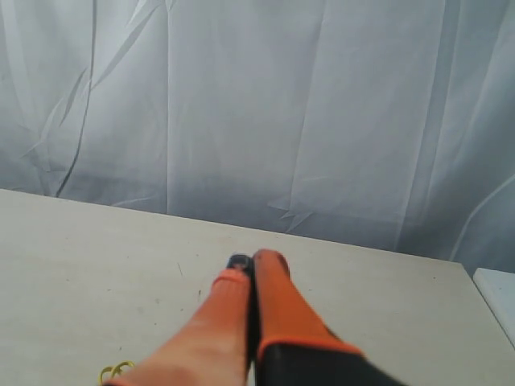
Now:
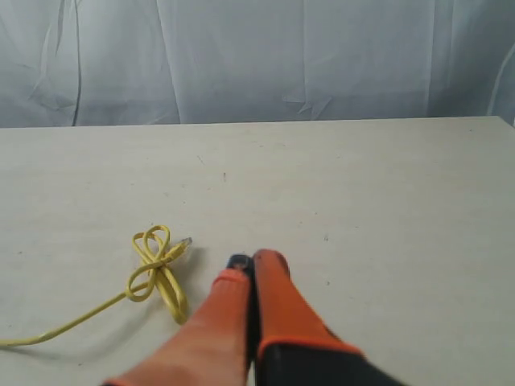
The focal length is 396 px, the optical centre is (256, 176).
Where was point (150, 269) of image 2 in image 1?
out of view
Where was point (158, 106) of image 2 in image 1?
[149, 187]
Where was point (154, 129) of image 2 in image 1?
[141, 217]
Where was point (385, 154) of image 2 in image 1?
[354, 294]
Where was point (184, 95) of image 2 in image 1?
[176, 183]
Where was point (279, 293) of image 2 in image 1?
on the gripper
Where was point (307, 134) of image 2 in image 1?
[285, 253]
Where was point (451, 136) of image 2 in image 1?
[416, 282]
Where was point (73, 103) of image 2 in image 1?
[66, 169]
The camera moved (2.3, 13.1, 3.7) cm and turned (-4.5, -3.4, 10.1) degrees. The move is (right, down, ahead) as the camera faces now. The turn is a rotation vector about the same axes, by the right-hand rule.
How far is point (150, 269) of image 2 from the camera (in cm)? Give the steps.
Same point in image 1: out of view, so can't triangulate
Depth by eye ~ 34.9 cm
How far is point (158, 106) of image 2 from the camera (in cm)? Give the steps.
Same point in image 1: (149, 187)
Lens distortion: small
Corrected for the turn = (149, 187) rotated by (4.5, 3.4, -10.1) degrees = (175, 172)
Disparity in y = 172 - 106 = 66 px
Pixels from centre = 172 - 176 = -4 px
Depth = (focal length * move down - pixels from centre * move ahead) / disparity = (396 * 13.1 - (-4) * 3.7) / 66 = (5187.6 - (-14.8)) / 66 = 5202.4 / 66 = 78.8 cm
